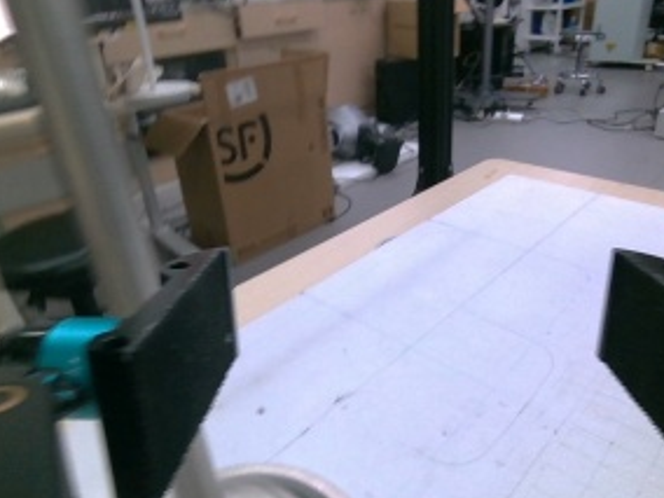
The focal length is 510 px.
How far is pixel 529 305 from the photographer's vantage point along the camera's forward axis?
437 mm

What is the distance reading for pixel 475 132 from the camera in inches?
122.65

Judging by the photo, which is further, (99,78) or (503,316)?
(503,316)

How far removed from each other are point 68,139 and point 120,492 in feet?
0.33

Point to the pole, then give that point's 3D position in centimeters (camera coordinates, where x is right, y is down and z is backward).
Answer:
(78, 150), at (-6.8, -2.7, -14.2)

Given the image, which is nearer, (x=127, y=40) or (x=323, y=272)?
(x=323, y=272)

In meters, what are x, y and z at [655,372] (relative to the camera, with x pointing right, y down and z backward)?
(0.054, 0.021, -0.079)

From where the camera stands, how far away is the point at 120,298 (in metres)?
0.16

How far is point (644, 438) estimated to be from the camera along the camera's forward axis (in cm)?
30.1

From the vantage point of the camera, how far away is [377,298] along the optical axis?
0.47 meters

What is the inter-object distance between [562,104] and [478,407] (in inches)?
149.39

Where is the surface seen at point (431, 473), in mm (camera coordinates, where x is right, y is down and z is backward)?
(59, 133, -295)

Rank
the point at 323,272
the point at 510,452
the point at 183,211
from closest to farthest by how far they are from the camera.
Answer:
the point at 510,452 < the point at 323,272 < the point at 183,211

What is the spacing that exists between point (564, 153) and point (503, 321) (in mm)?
2574

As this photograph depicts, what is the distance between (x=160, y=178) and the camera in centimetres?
254.5

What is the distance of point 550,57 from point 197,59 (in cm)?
377.3

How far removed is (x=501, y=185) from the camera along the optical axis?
68.4 cm

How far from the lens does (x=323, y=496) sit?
0.941 ft
